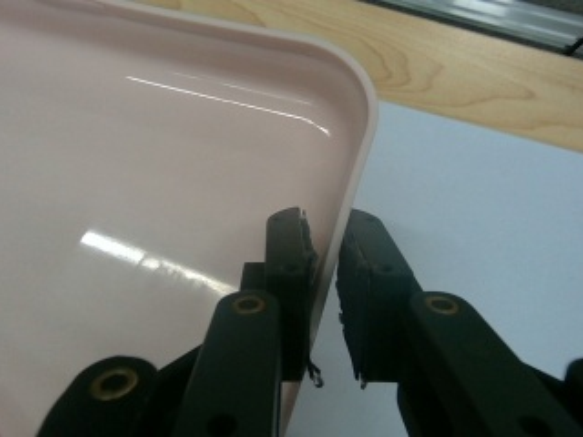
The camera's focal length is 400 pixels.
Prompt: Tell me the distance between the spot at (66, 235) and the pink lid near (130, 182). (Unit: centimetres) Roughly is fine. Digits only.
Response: 4

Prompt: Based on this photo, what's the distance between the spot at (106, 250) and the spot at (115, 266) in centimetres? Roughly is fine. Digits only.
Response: 1

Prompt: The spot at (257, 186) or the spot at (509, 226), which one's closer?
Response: spot at (257, 186)

